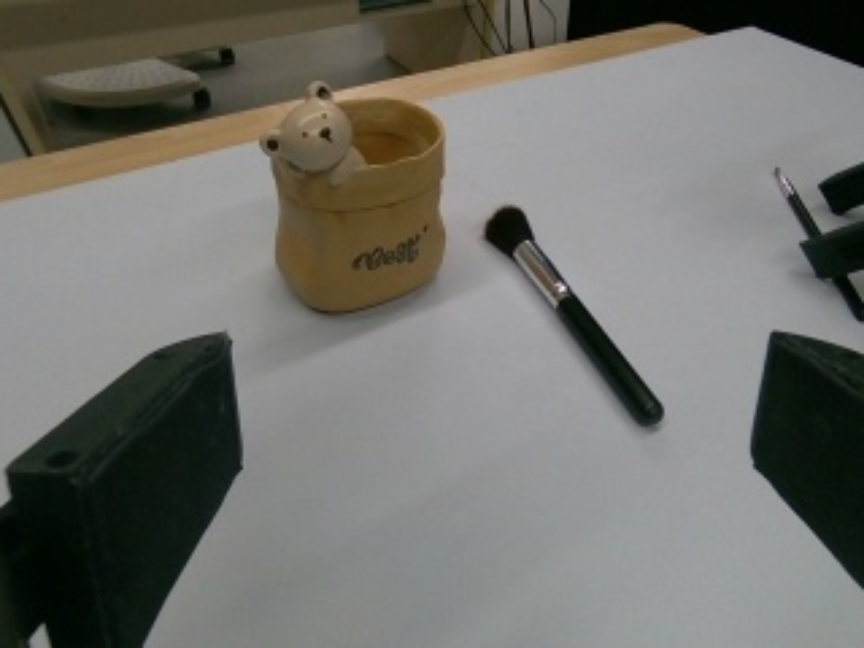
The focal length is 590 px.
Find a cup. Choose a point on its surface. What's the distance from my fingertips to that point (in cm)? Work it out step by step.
Where the fingertips would meet: at (485, 363), depth ≈ 11.4 cm
Cup: at (363, 209), depth ≈ 24.9 cm
Forward = object depth - fingertip depth = 24.9 - 11.4 = 13.5 cm
Right of the fingertips ≈ -4.0 cm
Down from the fingertips ≈ -5.6 cm
Distance = sqrt(forward^2 + right^2 + down^2) = sqrt(13.5^2 + (-4.0)^2 + (-5.6)^2) = 15.2 cm
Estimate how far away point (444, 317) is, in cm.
28.9
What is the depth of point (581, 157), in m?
0.407
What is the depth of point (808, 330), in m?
0.289
